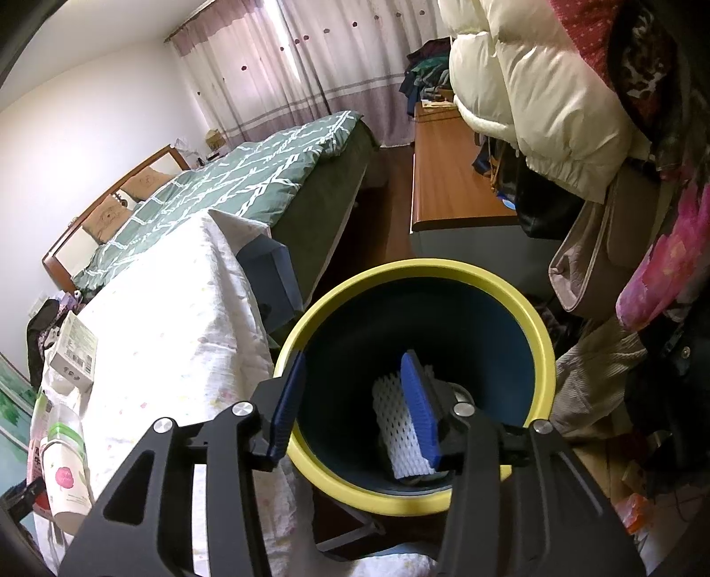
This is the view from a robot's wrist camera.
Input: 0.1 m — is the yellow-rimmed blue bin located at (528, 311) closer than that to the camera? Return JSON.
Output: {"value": false}
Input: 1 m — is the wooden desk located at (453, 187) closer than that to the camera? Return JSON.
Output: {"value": true}
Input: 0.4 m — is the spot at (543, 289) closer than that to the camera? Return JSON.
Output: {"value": false}
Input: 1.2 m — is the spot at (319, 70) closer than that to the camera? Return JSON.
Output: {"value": false}
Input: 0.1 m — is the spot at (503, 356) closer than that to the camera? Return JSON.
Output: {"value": false}
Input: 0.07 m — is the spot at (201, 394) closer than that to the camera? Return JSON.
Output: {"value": false}
